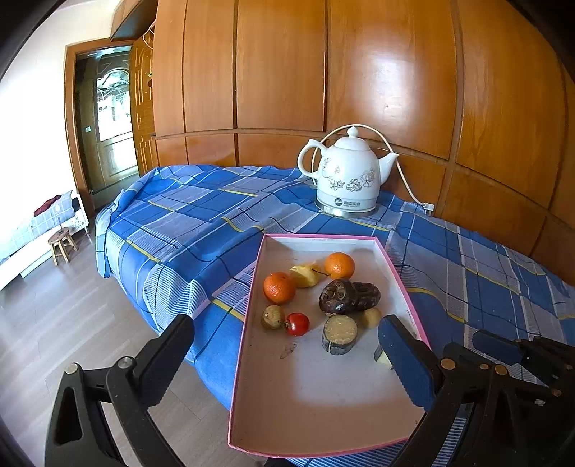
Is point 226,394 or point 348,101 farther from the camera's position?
point 348,101

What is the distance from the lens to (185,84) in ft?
2.503

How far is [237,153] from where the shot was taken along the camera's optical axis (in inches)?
32.69

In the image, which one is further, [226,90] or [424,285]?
[226,90]

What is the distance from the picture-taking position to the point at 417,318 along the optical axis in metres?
0.207

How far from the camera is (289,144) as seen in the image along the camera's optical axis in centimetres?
69.1

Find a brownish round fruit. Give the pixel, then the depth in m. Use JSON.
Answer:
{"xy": [272, 317], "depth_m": 0.224}

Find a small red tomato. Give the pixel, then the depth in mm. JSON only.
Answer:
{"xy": [297, 324], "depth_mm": 218}

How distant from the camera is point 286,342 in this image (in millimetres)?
222

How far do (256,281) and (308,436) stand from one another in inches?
7.50

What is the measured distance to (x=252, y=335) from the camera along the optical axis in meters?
0.227

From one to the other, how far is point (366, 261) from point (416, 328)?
0.498ft

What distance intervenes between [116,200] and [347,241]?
70.3 cm

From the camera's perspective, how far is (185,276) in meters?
0.304

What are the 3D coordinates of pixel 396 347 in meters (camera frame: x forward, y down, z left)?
(0.080, 0.042, -0.048)

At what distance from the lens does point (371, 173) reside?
42.4 cm

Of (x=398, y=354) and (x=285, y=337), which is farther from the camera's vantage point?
(x=285, y=337)

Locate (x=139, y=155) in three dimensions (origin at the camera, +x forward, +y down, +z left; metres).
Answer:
(2.038, -1.141, 1.746)

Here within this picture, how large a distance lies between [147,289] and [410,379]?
1.210 feet
